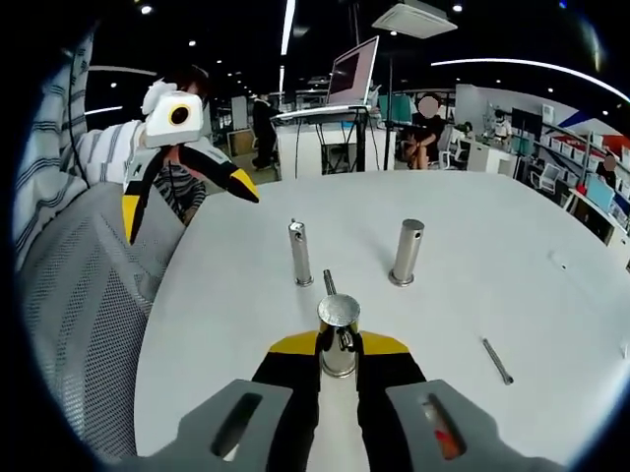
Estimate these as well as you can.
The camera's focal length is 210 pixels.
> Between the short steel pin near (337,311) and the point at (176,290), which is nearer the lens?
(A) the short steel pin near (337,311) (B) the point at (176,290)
A
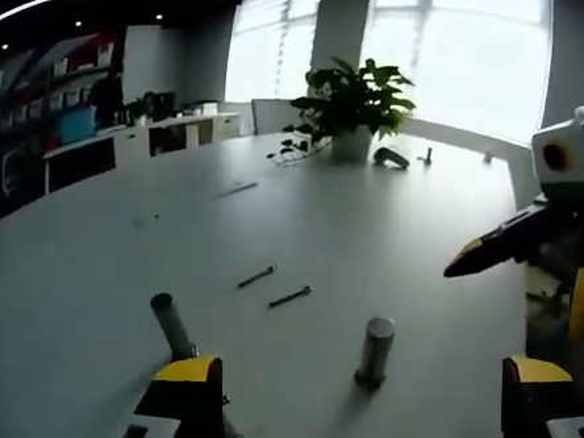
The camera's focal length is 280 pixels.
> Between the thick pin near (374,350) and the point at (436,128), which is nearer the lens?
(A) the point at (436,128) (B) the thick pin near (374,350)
B
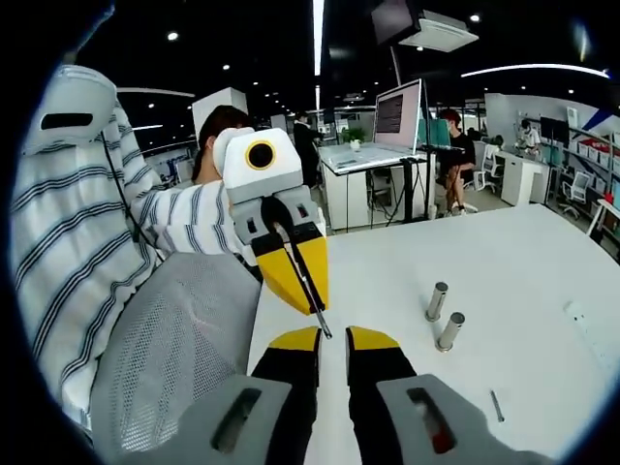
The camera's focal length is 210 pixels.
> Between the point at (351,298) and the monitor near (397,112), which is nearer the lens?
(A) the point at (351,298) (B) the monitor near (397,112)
A
